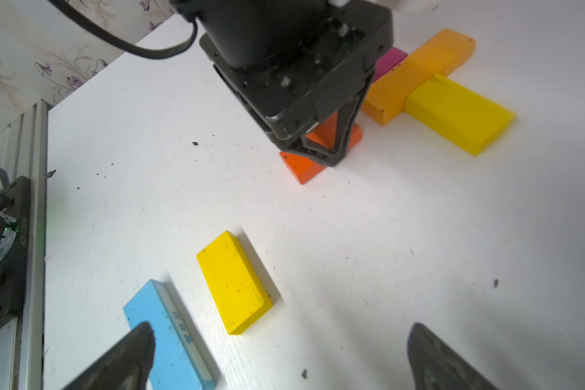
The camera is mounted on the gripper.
The depth at the loose yellow block near (232, 281) is 17.1 centimeters.
The span of the loose yellow block near (232, 281) along its longest direction is 6.0 centimeters.
Width-wise, the loose yellow block near (232, 281) comes in at 3.3 centimeters.
From the lens, the light blue block near (166, 343) is about 16.8 centimeters away.
